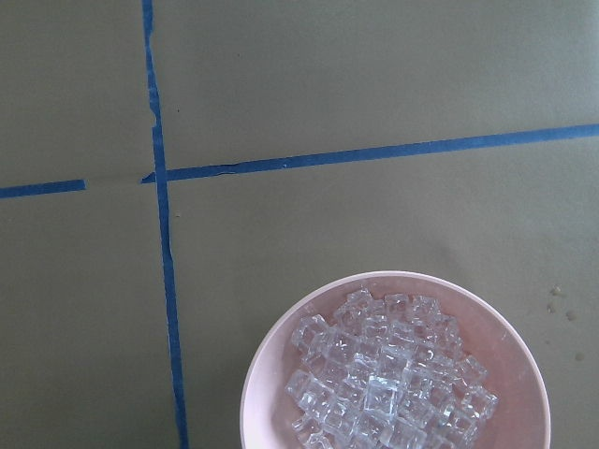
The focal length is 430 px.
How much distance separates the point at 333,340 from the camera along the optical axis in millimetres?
345

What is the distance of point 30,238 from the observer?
1.323 ft

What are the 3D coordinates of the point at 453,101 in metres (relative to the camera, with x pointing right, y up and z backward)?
(0.134, 0.107, -0.380)

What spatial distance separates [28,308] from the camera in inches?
15.85

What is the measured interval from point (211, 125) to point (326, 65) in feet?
0.38

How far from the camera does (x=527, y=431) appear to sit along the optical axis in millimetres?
292

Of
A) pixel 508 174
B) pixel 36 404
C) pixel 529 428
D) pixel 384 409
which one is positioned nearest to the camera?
pixel 529 428

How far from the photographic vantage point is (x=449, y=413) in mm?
331

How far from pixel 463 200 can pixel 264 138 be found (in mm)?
185

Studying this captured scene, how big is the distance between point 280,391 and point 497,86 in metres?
0.32

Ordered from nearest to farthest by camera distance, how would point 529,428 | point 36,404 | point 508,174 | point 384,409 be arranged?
point 529,428
point 384,409
point 508,174
point 36,404

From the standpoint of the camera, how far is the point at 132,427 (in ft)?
1.30

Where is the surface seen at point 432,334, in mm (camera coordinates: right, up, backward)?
(104, -88, -341)

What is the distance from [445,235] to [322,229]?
0.11 m

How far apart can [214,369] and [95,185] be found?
0.658 ft

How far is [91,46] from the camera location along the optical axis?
40.2 cm

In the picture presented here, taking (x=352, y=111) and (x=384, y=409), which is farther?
(x=352, y=111)

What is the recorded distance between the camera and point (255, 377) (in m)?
0.30

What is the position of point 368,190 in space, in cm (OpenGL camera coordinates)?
(6.0, 2.9, -38.4)

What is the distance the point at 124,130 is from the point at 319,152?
0.592 ft

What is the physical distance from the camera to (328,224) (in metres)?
0.39

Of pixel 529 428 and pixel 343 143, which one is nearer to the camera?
pixel 529 428
